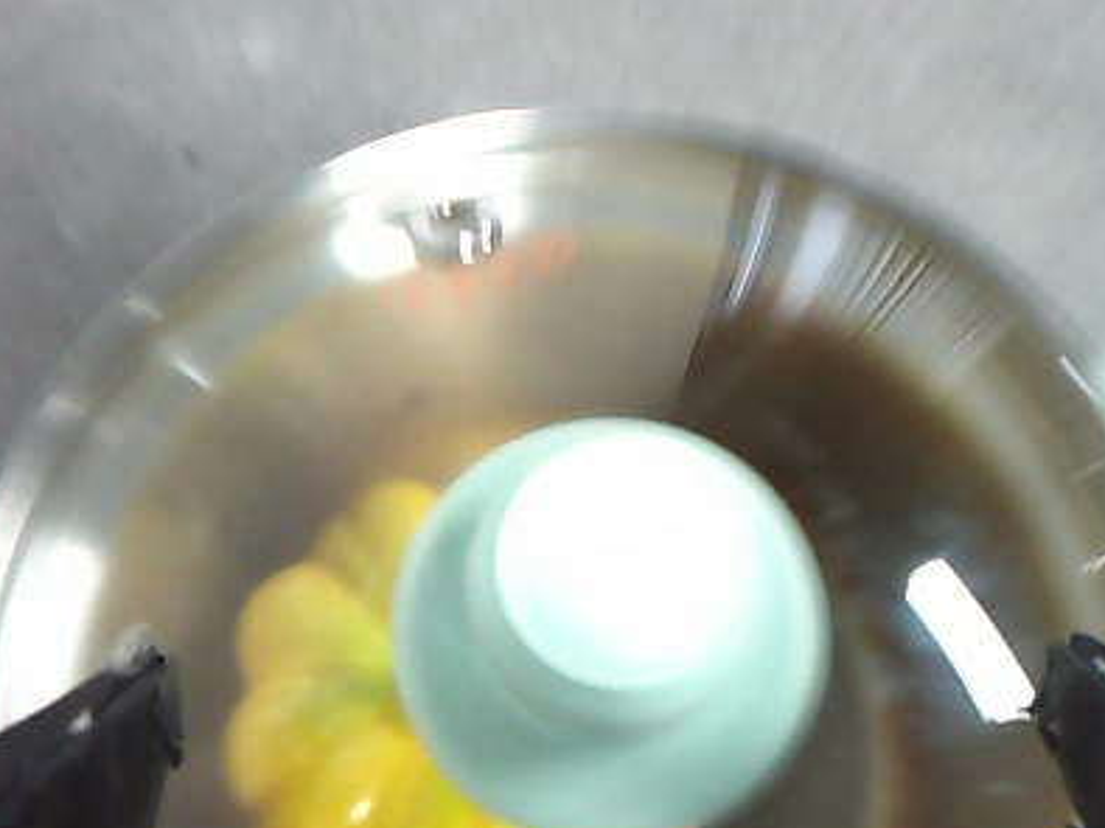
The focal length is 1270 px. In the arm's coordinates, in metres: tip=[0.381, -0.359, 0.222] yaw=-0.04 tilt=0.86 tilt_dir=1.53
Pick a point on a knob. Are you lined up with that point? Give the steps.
Knob: at (609, 630)
Spot straight below the gripper: (625, 692)
Error right in the image ≈ -0.001 m
Error up in the image ≈ 0.005 m
Image right, in the arm's axes = (cos(yaw), sin(yaw)) = (cos(-0.04), sin(-0.04)) = (0.999, -0.040)
Image up, in the arm's axes = (-sin(yaw), cos(yaw)) = (0.040, 0.999)
Move = error right × image right + error up × image up = -0.001 × (0.999, -0.040) + 0.005 × (0.040, 0.999) = (-0.001, 0.005) m
Target = tip + move = (0.381, -0.359) + (-0.001, 0.005) = (0.380, -0.354) m
Length of the move = √((-0.001)² + 0.005²) = 0.005 m
Lined up (within 0.02 m)? 0.005 < 0.02, so yes
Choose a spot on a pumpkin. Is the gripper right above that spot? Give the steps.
Pumpkin: at (357, 826)
Spot straight below the gripper: (625, 692)
Error right in the image ≈ -0.039 m
Error up in the image ≈ -0.001 m
Image right, in the arm's axes = (cos(yaw), sin(yaw)) = (cos(-0.04), sin(-0.04)) = (0.999, -0.040)
Image up, in the arm's axes = (-sin(yaw), cos(yaw)) = (0.040, 0.999)
Move = error right × image right + error up × image up = -0.039 × (0.999, -0.040) + (-0.001) × (0.040, 0.999) = (-0.039, 0.001) m
Target = tip + move = (0.381, -0.359) + (-0.039, 0.001) = (0.342, -0.358) m
Length of the move = √((-0.039)² + 0.001²) = 0.039 m
Lined up (within 0.02 m)? 0.039 ≥ 0.02, so no
